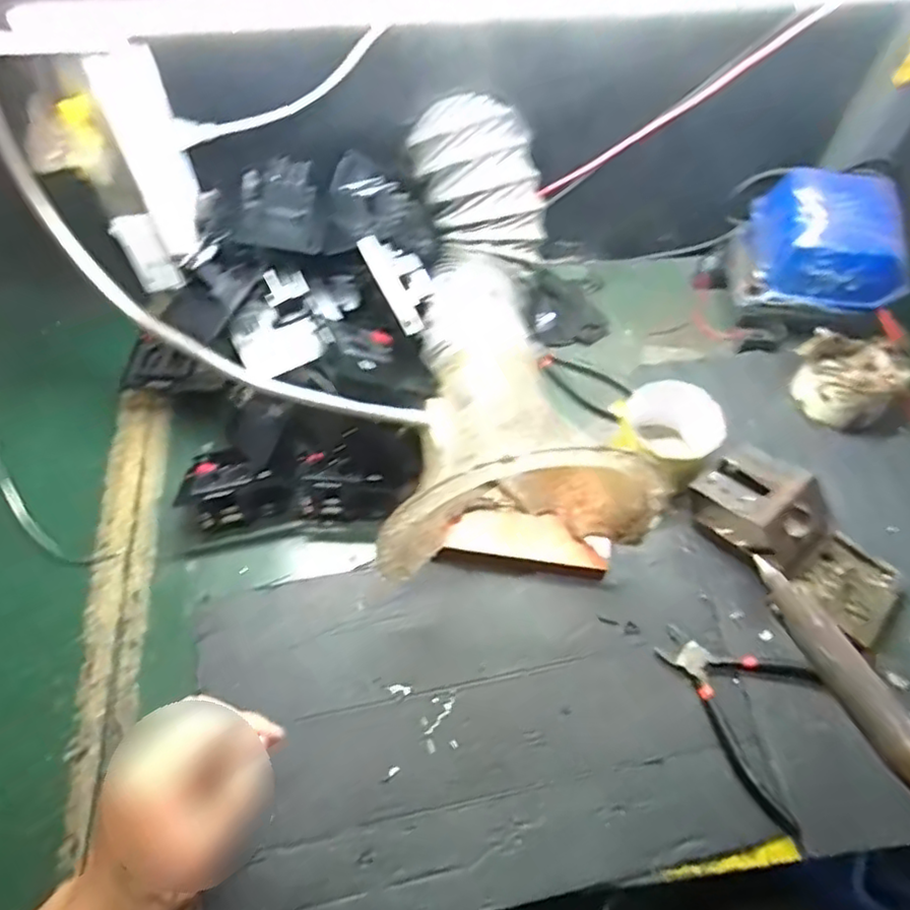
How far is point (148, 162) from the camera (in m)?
0.543
